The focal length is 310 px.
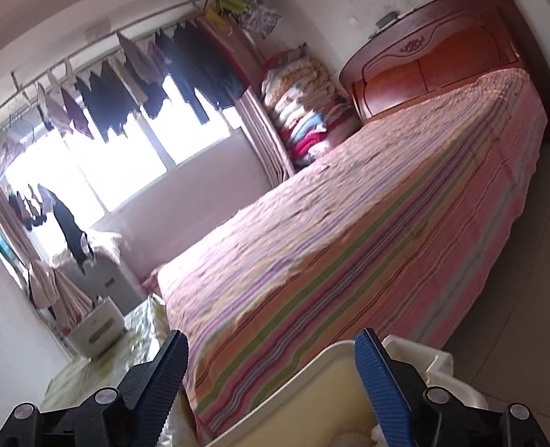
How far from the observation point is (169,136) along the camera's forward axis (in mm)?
2850

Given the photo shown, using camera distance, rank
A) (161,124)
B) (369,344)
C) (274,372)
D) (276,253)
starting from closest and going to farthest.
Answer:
(369,344) → (274,372) → (276,253) → (161,124)

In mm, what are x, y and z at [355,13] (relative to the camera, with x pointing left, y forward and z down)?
(-617, 1893, -1655)

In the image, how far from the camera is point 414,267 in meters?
0.540

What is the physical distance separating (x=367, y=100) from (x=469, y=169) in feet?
6.053

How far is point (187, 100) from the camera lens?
8.206ft

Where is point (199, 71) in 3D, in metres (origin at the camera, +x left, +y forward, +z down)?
(0.640, 2.364, -1.339)

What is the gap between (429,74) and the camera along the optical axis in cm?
164.9

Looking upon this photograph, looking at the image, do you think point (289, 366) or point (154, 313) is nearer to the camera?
point (289, 366)

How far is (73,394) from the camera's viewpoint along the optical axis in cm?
56.9

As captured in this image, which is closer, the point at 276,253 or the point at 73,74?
the point at 276,253

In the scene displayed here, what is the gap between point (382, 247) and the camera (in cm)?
52.2

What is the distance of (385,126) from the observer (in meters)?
1.648

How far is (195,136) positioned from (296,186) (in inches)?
77.68

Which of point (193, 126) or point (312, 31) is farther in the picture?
point (193, 126)

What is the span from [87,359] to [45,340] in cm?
92.5

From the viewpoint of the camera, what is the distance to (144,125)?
2.716 m

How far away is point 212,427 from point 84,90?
8.583ft

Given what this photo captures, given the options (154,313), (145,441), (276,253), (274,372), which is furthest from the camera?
(154,313)

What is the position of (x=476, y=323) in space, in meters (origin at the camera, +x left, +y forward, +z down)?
(-0.544, 0.654, 0.249)

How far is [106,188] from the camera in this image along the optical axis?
8.409 feet

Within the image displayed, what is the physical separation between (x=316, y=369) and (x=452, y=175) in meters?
0.595

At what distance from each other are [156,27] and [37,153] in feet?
5.325
